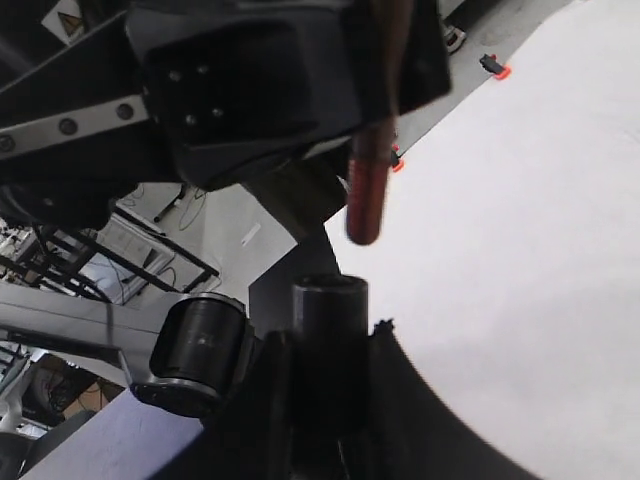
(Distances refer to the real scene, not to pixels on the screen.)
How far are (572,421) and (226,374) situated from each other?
25.8 centimetres

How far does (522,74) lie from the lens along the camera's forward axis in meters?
0.581

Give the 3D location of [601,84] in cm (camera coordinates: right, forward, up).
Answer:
(26.9, 48.1, 13.1)

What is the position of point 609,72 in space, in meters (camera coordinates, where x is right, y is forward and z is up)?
(0.278, 0.483, 0.143)

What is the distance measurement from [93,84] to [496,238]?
0.400 m

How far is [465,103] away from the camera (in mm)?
629

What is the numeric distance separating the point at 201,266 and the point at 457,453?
2.877m

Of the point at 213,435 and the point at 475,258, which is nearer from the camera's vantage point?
the point at 213,435

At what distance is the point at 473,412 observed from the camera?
37.5 cm

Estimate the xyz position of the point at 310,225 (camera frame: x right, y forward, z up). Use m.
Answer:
(-0.035, 1.248, -0.016)

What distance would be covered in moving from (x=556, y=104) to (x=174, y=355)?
0.441 m

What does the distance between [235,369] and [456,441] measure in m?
0.372

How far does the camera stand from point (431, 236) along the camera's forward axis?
1.727 feet

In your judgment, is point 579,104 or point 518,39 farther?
point 518,39

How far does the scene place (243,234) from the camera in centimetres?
291.0

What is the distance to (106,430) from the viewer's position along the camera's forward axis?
2.539 feet

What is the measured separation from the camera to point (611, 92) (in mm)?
465

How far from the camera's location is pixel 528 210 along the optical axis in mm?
454

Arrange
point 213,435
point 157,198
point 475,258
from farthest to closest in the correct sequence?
point 157,198 > point 475,258 > point 213,435

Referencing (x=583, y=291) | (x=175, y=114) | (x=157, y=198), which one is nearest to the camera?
(x=175, y=114)

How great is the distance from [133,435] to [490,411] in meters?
0.541

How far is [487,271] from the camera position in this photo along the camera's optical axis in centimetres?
44.6

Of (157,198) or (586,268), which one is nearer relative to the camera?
(586,268)
